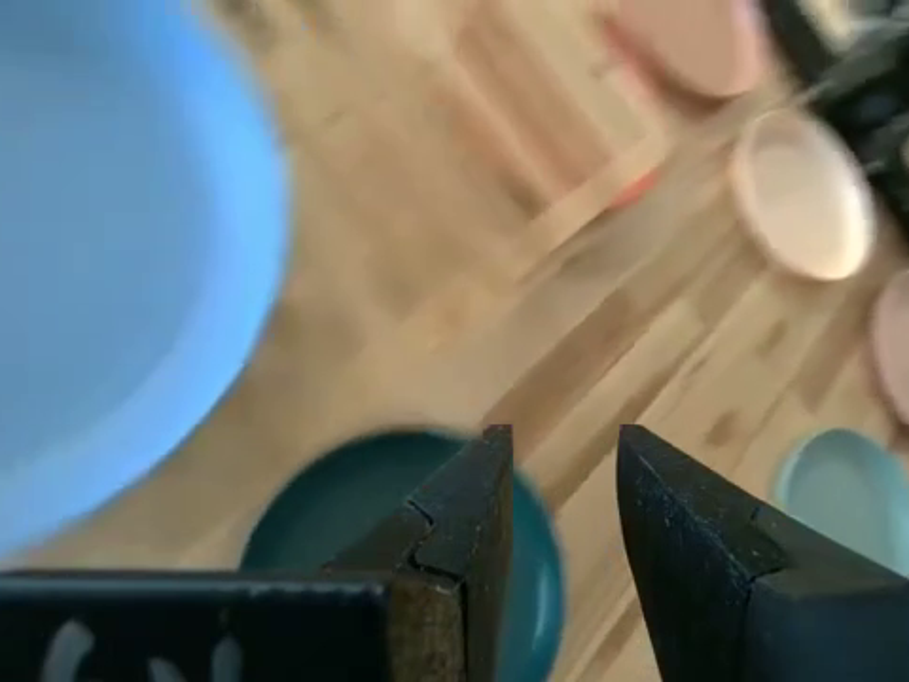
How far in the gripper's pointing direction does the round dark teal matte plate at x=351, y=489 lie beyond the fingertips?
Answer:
21.7 cm
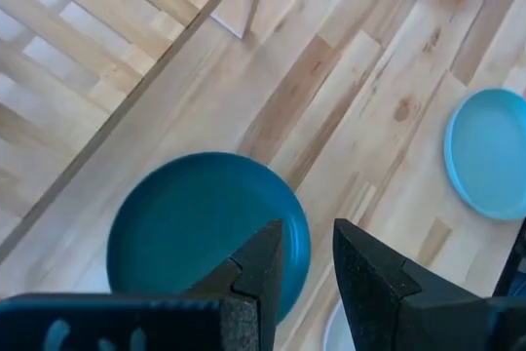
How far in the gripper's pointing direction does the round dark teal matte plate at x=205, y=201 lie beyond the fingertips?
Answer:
21.0 cm
